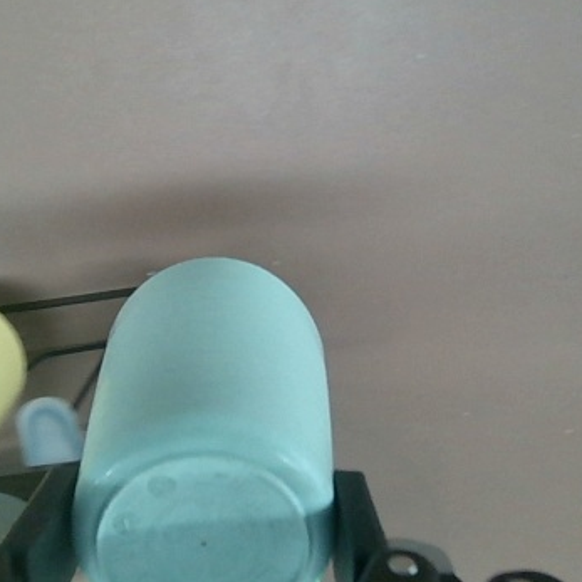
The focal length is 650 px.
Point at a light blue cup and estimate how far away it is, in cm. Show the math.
Location: (203, 497)
Opposite edges: (84, 450), (331, 450)
Size in the image = 331 - 84 = 247 px
True size ≈ 5.4 cm
Distance from the camera = focal length · true size / size in the image = 650 · 5.4 / 247 = 14.2 cm
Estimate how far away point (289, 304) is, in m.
0.191
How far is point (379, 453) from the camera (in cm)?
40.1
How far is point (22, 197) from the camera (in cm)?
35.9
